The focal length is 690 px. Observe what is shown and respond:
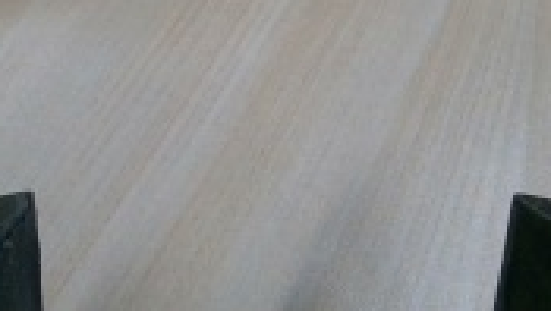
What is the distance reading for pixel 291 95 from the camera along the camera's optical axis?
0.150 meters

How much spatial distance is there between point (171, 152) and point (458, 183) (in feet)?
0.203

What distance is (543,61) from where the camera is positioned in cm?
17.1

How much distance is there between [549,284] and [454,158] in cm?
6.5

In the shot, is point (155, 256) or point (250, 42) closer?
point (155, 256)

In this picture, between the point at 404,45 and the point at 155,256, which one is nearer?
the point at 155,256

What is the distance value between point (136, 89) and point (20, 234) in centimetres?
6.3

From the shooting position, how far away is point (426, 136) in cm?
15.4

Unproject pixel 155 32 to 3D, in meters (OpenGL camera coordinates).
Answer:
(-0.026, 0.027, -0.149)

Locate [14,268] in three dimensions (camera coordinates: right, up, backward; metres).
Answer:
(-0.032, -0.014, -0.081)

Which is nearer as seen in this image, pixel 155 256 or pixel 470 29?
pixel 155 256

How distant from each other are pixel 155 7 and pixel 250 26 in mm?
21

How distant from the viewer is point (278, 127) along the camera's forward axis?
14.6 centimetres

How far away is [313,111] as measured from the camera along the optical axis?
15.0 cm

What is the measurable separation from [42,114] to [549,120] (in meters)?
0.113

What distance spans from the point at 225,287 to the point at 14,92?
58mm

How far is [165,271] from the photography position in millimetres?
127

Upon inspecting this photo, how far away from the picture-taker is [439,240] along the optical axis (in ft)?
0.472

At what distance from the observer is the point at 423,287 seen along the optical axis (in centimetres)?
13.8

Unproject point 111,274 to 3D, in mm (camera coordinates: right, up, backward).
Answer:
(-31, -22, -124)

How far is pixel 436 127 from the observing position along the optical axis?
0.511 feet
